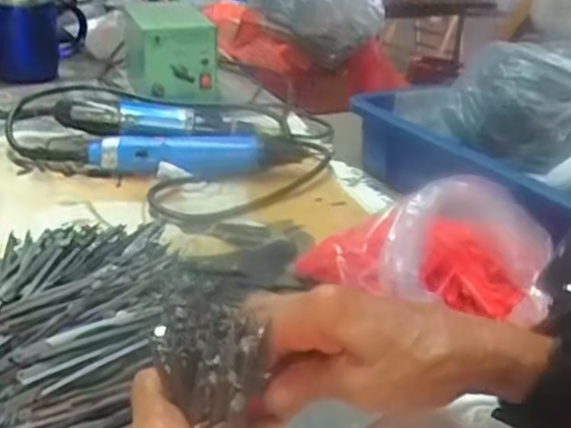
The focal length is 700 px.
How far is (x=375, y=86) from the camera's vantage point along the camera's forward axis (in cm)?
112.1

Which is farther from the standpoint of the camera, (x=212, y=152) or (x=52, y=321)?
(x=212, y=152)

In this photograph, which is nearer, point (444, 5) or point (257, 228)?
point (257, 228)

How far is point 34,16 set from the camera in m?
0.867

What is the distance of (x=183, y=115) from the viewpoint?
72.6 cm

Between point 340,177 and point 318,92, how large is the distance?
1.270 feet

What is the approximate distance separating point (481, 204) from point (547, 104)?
140mm

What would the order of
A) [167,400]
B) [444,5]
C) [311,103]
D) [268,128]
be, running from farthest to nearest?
[444,5] → [311,103] → [268,128] → [167,400]

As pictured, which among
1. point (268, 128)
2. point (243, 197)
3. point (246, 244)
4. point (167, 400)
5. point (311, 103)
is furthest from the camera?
point (311, 103)

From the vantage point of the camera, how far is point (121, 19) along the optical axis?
926mm

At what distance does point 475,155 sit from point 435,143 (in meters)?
0.039

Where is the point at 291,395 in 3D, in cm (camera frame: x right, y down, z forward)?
(0.3, 8.5, 33.2)

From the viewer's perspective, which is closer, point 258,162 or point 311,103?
point 258,162

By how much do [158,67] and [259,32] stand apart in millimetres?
286

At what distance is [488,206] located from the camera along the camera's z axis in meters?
0.494

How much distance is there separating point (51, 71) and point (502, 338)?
761 millimetres

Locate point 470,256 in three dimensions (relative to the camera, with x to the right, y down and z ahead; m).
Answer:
(0.129, 0.030, 0.489)

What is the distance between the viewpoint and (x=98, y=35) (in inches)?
38.46

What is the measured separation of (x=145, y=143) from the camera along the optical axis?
0.666 meters

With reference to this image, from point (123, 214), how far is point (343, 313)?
0.346 meters

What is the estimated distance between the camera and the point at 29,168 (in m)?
0.666

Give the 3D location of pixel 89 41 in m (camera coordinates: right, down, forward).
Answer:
(-0.277, -0.243, 0.996)

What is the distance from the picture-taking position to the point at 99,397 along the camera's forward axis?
1.250 ft
